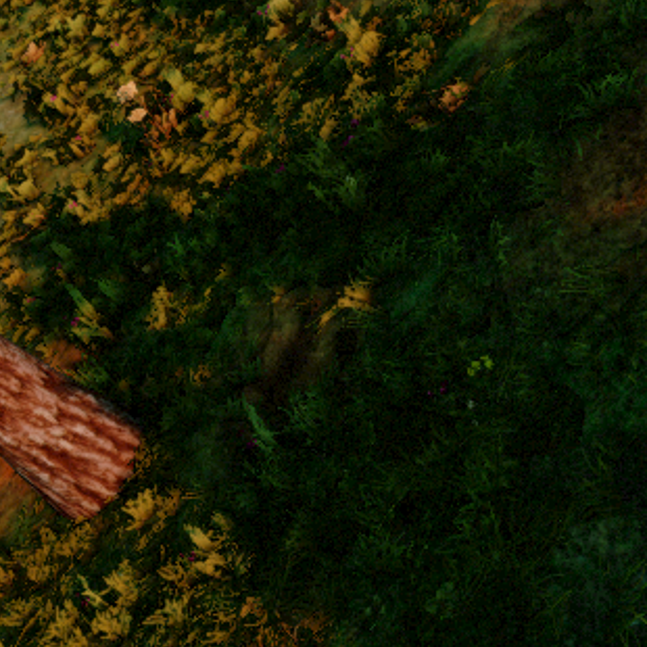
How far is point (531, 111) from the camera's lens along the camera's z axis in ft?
11.7

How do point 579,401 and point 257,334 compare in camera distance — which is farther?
point 257,334

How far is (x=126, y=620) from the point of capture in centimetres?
370

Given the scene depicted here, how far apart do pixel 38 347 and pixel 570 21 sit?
564 cm

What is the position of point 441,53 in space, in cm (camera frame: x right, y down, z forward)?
(82, -187, 466)

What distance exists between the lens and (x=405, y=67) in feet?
15.8

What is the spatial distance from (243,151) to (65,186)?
2600 millimetres

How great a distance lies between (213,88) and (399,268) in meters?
5.10

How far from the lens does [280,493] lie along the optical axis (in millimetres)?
3547

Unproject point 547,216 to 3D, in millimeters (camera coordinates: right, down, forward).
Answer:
(1036, -496, 3106)

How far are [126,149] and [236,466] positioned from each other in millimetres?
5387

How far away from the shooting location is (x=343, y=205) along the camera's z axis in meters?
4.40

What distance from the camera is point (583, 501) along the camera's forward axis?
90.6 inches

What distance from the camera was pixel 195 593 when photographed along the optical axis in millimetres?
3580

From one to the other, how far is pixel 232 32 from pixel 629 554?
8013 millimetres

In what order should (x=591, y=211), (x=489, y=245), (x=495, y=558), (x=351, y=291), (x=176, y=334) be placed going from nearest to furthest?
(x=495, y=558), (x=591, y=211), (x=489, y=245), (x=351, y=291), (x=176, y=334)

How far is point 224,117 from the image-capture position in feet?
23.7

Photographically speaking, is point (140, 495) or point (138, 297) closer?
point (140, 495)

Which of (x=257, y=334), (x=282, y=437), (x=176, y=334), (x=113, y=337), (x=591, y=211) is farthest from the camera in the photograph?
(x=113, y=337)

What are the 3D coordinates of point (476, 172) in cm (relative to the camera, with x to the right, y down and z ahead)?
(84, -83, 370)

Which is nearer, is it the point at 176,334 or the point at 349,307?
the point at 349,307

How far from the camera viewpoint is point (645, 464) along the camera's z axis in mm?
2201

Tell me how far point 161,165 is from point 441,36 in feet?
12.3
